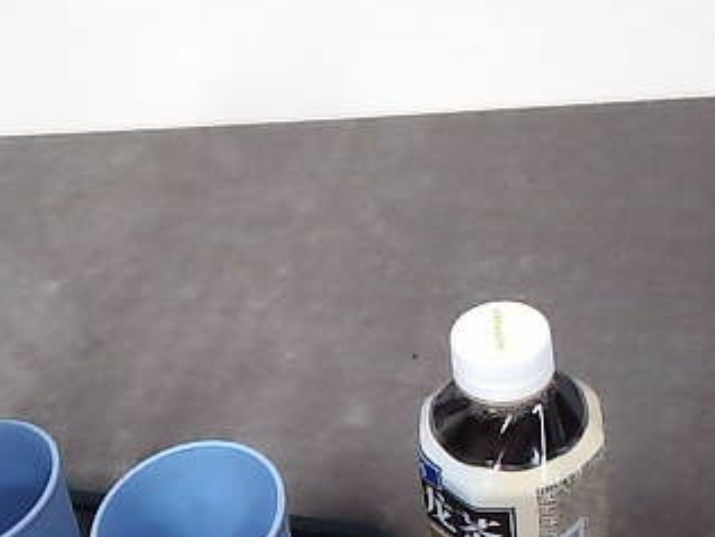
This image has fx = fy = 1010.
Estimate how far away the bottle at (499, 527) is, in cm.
33.1
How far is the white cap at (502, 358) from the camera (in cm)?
33.0
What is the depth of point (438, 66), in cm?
78.9
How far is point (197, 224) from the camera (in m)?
0.77
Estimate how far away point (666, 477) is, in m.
0.51
